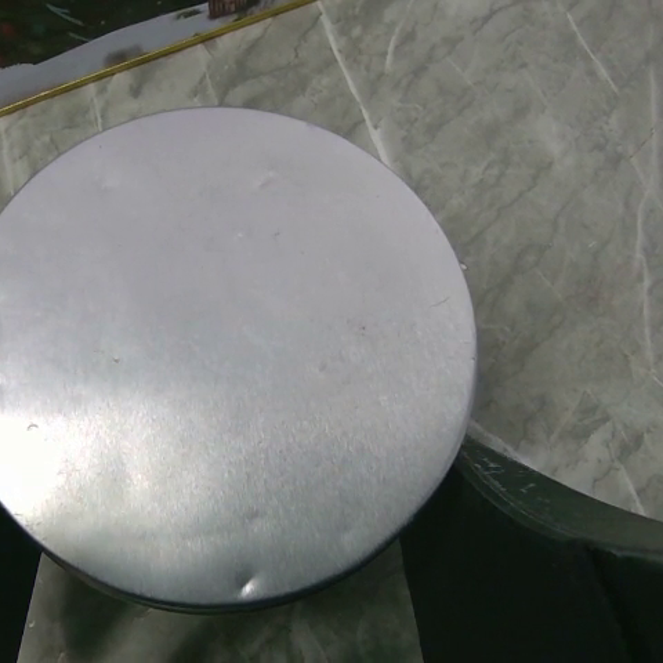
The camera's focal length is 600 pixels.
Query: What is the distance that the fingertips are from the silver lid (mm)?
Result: The silver lid is 61mm away.
